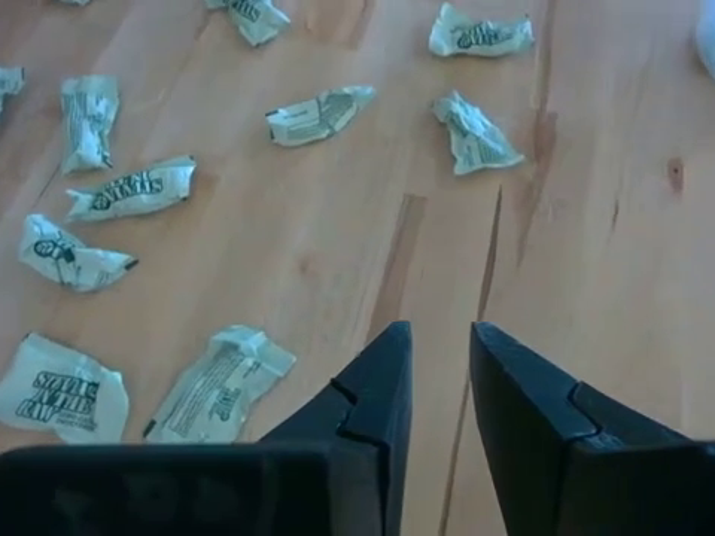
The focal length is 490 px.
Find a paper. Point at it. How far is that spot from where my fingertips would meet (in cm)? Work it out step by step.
Where the fingertips would meet: pixel (452, 347), depth ≈ 10.9 cm
Paper: pixel (201, 416), depth ≈ 18.9 cm
Forward = object depth - fingertip depth = 18.9 - 10.9 = 8.0 cm
Right of the fingertips ≈ -9.0 cm
Down from the fingertips ≈ 4.0 cm
Total distance = sqrt(forward^2 + right^2 + down^2) = sqrt(8.0^2 + (-9.0)^2 + 4.0^2) = 12.7 cm
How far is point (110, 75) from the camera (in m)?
0.251
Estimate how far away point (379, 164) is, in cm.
23.6
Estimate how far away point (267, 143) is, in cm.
23.9
